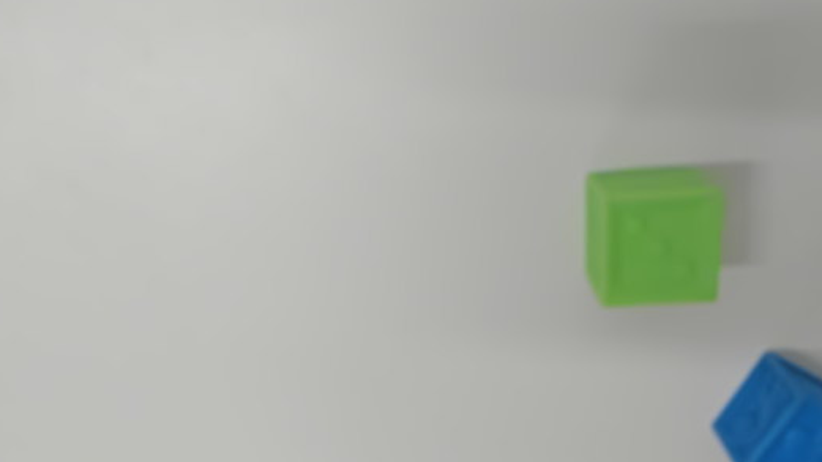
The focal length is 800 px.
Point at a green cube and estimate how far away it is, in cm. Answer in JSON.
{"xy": [655, 237], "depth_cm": 37.0}
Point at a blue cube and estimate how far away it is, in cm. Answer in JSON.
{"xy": [799, 428], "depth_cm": 40.5}
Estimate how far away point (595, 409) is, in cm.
45.4
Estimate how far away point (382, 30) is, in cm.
38.7
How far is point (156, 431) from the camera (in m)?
0.452
